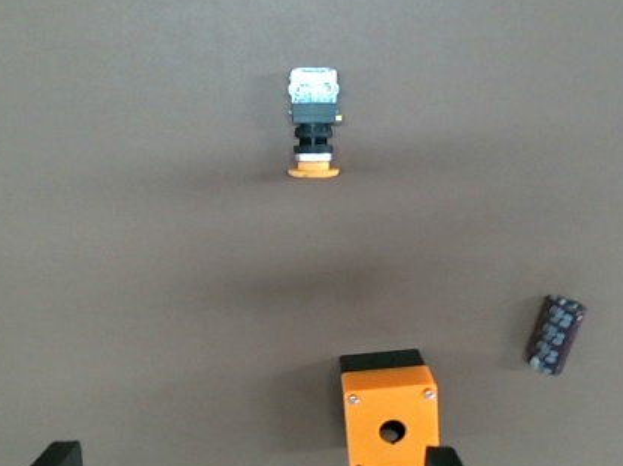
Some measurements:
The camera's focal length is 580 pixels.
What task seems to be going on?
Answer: Probably assembling a push-button box.
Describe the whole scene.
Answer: A plain grey-brown surface holds a few separate parts. Near the top is a switch-like part with a yellow-orange end, at the right is a dark cylinder with pale markings, and at the bottom is an orange box with a black base and a round hole in its face. Black gripper tips show at the bottom edge.
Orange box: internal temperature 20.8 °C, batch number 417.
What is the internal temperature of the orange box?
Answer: The internal temperature of the orange box is 20.8 °C.
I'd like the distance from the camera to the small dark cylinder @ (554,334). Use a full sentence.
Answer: Looking through the camera, the small dark cylinder @ (554,334) is about 18.9 inches away.
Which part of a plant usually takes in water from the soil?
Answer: The roots usually take in water from the soil.
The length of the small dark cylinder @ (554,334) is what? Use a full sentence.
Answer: Measured end to end, the small dark cylinder @ (554,334) is approximately 2.6 inches.
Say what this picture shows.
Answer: It shows a push-button-like part, a dark cylinder and an orange box with a hole, spread out on a plain grey-brown surface.
